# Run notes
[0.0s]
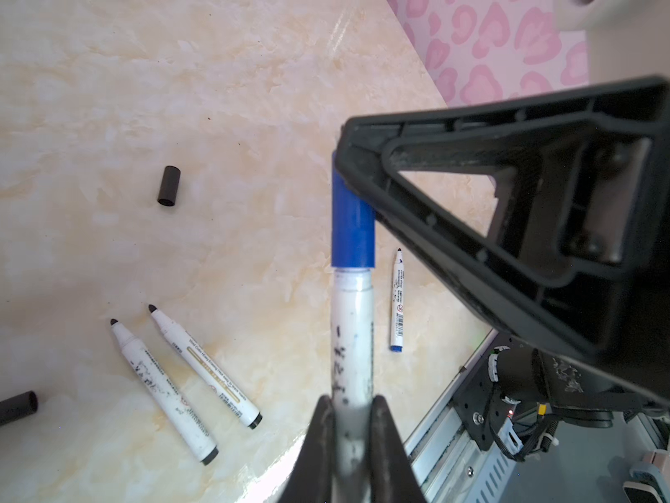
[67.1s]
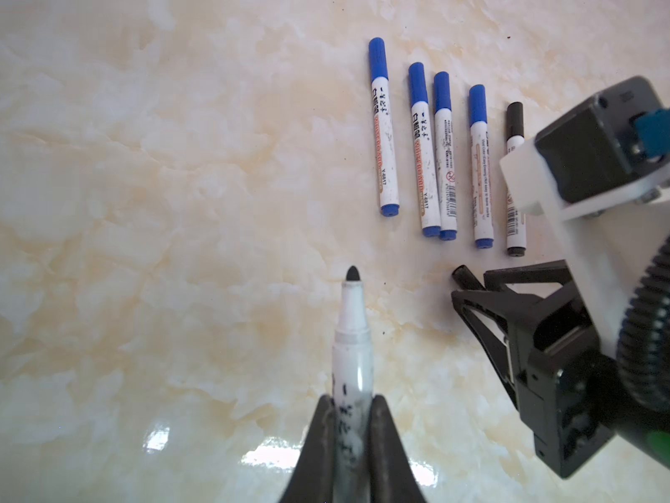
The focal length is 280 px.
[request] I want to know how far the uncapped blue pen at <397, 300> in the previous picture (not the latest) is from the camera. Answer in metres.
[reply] 0.342 m
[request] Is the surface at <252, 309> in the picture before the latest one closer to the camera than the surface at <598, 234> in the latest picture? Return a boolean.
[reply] false
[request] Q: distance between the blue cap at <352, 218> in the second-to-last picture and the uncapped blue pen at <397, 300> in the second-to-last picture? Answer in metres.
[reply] 0.278 m
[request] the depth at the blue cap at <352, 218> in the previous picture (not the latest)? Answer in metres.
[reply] 0.082 m
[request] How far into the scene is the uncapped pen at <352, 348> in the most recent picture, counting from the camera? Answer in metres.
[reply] 0.083 m
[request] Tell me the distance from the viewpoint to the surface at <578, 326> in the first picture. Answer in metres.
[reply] 0.065 m
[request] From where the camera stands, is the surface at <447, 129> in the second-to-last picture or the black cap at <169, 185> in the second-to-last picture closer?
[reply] the surface at <447, 129> in the second-to-last picture
